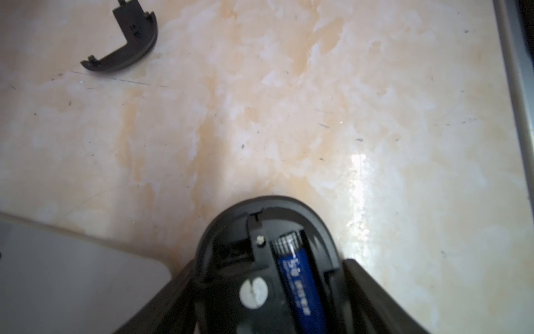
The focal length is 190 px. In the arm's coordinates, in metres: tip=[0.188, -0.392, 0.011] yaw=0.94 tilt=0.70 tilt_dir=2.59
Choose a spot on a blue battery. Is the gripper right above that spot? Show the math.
Blue battery: pixel (297, 276)
Spot straight below the gripper: (269, 271)
Gap right in the image ~ 0.012 m
Gap up in the image ~ 0.005 m (as if seen from straight overhead; perspective puts the point's pixel below the landing spot)
Image right, in the arm's axes = (cos(yaw), sin(yaw)) = (cos(0.94), sin(0.94)) = (0.590, 0.808)
Image up, in the arm's axes = (-sin(yaw), cos(yaw)) = (-0.808, 0.590)
Move = gap right * image right + gap up * image up = 0.012 * (0.590, 0.808) + 0.005 * (-0.808, 0.590) = (0.003, 0.013) m
New position = tip + move = (0.188, -0.392) + (0.003, 0.013) = (0.191, -0.379) m
Distance to move = sqrt(0.003**2 + 0.013**2) = 0.013 m
Lined up (within 0.02 m)? 0.013 < 0.02, so yes
